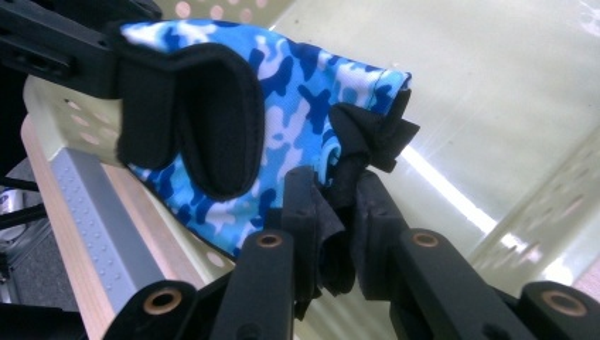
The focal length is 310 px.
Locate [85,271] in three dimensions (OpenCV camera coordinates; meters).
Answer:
(-0.145, 0.069, 0.207)

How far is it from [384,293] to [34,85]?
0.18 metres

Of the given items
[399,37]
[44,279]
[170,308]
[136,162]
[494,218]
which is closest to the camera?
[170,308]

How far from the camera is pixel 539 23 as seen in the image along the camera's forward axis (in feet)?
0.51

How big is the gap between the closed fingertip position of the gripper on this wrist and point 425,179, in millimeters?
67

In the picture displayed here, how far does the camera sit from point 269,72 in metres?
0.09

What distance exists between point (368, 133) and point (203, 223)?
70mm

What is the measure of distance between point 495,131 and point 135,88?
0.15 metres

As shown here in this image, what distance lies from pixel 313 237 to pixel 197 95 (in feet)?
0.19

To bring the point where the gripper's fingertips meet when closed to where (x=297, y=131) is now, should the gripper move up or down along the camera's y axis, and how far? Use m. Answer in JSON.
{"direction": "up", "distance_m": 0.018}

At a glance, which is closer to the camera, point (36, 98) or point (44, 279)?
point (36, 98)

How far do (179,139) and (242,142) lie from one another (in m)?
0.02

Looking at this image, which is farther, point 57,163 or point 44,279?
point 44,279

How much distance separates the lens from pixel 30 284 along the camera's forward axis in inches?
43.99

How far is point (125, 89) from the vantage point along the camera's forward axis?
93 millimetres

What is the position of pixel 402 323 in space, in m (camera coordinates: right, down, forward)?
(0.022, 0.033, 0.065)

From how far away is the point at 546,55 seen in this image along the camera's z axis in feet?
0.49

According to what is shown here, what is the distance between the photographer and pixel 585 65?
0.14 meters

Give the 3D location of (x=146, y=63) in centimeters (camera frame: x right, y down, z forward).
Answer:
(-4.4, -3.1, 8.8)

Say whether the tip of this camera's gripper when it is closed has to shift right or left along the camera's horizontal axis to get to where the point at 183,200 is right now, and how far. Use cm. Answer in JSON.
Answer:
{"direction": "left", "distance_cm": 5.2}

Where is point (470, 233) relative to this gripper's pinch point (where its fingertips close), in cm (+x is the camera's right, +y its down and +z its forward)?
(6.8, 2.2, 2.6)

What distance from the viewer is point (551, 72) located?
0.485 ft

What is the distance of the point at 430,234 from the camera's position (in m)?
0.07

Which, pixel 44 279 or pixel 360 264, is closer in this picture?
pixel 360 264

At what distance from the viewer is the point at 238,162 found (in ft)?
0.32

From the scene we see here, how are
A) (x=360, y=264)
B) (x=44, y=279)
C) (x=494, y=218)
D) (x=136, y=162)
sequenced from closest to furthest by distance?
(x=360, y=264) → (x=136, y=162) → (x=494, y=218) → (x=44, y=279)
